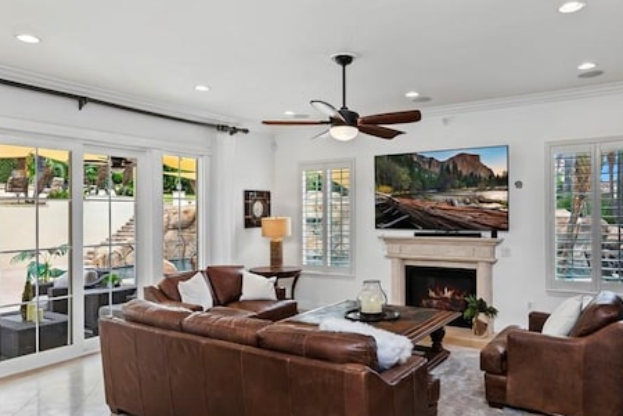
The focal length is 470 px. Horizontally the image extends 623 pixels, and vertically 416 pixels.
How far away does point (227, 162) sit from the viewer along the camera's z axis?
6.74m

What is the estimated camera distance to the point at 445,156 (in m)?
6.05

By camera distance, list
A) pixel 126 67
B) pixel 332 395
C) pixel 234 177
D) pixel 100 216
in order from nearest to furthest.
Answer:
pixel 332 395
pixel 126 67
pixel 100 216
pixel 234 177

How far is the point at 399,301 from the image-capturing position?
6259 millimetres

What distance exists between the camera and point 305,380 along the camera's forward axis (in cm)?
243

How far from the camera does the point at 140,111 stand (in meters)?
5.73

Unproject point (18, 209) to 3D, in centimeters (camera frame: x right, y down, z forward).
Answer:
(-282, 2, 481)

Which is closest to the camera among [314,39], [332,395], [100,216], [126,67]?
[332,395]

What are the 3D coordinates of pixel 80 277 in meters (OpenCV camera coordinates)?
(-2.46, 0.75, 5.26)

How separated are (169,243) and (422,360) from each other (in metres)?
4.30

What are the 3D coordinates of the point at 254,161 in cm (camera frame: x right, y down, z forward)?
(-87, -72, 742)

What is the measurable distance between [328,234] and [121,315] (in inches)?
153

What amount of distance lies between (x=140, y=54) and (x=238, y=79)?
102 centimetres

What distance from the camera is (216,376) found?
2.83 m

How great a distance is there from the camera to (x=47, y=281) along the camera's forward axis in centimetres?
504

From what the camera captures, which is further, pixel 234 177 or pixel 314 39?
pixel 234 177

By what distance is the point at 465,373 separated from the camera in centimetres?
436

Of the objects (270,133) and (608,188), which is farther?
(270,133)

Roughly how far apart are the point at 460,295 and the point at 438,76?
2828 mm

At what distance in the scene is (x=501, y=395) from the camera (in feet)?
11.6

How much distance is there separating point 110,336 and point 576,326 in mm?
3455

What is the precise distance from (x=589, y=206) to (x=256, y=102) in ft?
13.3

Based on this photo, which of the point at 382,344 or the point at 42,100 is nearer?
the point at 382,344
